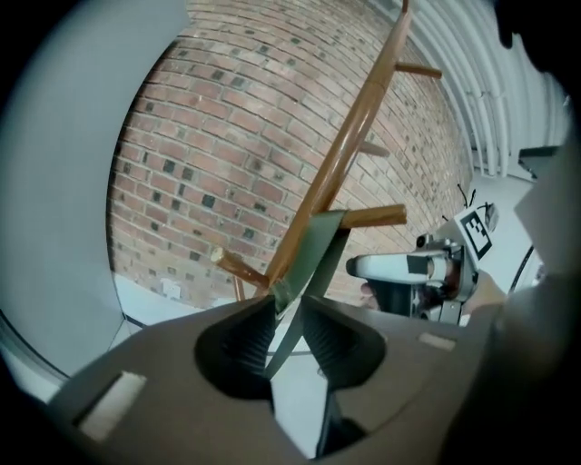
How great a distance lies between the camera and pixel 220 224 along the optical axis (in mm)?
464

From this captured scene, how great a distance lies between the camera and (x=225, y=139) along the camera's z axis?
0.364 metres

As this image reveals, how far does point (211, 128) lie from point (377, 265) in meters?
0.537

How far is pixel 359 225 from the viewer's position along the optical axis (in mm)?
119

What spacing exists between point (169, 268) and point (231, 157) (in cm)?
52.5

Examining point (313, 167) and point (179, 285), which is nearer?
point (313, 167)

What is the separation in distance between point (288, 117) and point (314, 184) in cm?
39.5

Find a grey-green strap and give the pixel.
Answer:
[313, 254]

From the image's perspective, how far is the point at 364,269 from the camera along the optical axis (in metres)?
0.132

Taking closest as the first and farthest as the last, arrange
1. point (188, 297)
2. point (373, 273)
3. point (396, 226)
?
point (373, 273) < point (188, 297) < point (396, 226)

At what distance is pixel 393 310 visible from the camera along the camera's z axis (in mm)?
135

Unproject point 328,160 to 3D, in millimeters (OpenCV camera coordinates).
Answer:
(46, -81, 143)

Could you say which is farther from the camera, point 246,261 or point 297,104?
point 246,261

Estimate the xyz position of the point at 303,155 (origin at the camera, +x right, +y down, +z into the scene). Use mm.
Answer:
(53, -263, 438)

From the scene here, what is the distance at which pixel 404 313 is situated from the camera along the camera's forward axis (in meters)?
0.133

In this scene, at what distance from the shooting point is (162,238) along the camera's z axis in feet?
1.387

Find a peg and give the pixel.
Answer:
(378, 216)

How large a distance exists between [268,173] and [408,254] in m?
0.436

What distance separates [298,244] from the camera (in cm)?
15.6
